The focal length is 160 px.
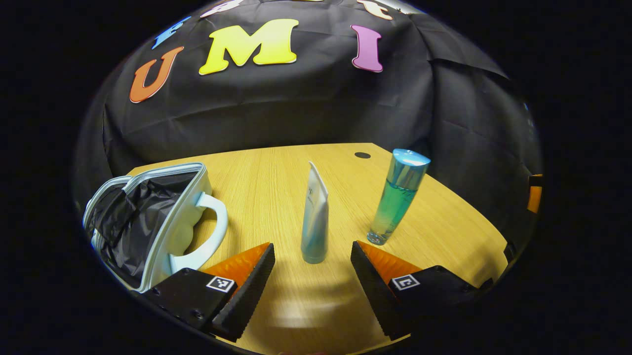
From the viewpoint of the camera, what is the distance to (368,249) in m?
0.119

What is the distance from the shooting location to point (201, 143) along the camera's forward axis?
0.449 meters

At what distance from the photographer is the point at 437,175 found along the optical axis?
587 mm

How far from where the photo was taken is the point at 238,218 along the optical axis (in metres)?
0.222

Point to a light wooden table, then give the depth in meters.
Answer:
(276, 177), 0.342 meters

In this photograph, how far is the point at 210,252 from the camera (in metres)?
0.116

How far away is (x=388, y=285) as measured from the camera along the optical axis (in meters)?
0.066

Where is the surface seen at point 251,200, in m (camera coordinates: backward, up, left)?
(-0.266, -0.041, 0.113)

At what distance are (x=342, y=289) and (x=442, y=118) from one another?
2.637ft

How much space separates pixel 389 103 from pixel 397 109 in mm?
50

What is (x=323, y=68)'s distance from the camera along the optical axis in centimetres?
41.1

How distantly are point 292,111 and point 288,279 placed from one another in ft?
1.710

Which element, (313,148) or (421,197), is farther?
(313,148)

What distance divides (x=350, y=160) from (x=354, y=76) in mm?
370

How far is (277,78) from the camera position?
0.403 metres

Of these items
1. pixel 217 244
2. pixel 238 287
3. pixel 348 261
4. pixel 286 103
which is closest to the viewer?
pixel 238 287

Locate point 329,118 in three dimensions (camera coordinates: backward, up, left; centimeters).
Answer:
(-52.6, 25.4, -5.2)

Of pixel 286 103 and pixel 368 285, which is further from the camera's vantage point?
pixel 286 103
